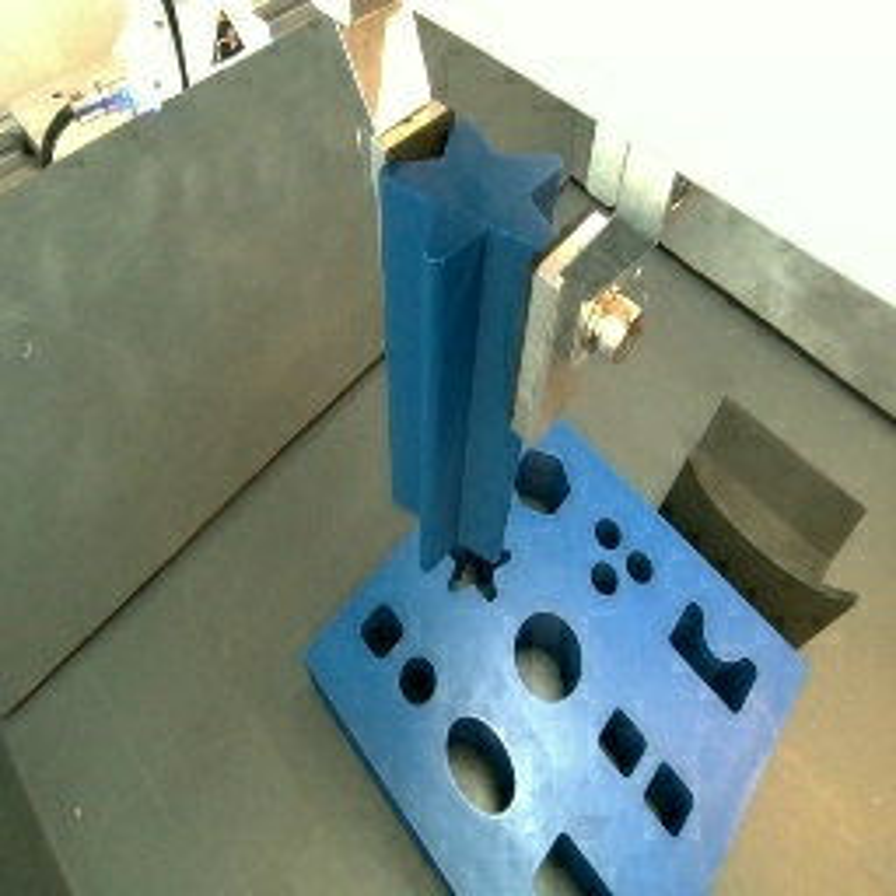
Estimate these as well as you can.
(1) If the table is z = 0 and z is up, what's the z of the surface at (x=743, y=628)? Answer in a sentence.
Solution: Relative to the table, the height of the surface at (x=743, y=628) is 48 millimetres.
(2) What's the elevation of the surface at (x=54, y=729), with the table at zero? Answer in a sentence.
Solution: Relative to the table, the height of the surface at (x=54, y=729) is 0 millimetres.
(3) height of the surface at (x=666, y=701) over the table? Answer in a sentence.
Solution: The surface at (x=666, y=701) is 48 millimetres above the table.
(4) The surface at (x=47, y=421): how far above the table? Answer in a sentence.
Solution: Relative to the table, the height of the surface at (x=47, y=421) is 96 millimetres.
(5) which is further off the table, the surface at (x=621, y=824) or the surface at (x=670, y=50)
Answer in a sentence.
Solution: The one that's higher is the surface at (x=670, y=50).
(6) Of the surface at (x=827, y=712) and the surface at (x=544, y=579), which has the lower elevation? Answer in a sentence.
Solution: Of the surface at (x=827, y=712) and the surface at (x=544, y=579), the surface at (x=827, y=712) is lower.
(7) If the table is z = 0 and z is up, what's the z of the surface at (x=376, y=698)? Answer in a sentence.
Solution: The surface at (x=376, y=698) is 49 millimetres above the table.
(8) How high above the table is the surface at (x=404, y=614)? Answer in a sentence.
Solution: Relative to the table, the height of the surface at (x=404, y=614) is 49 millimetres.
